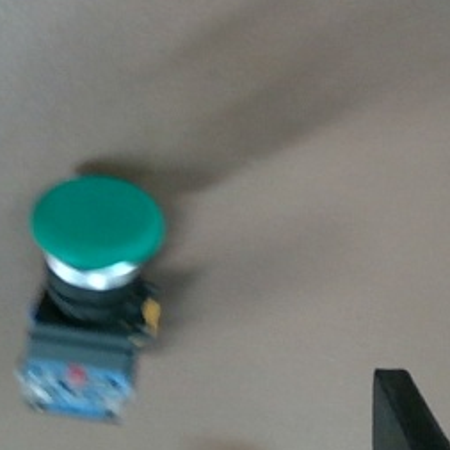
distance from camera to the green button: 8 in
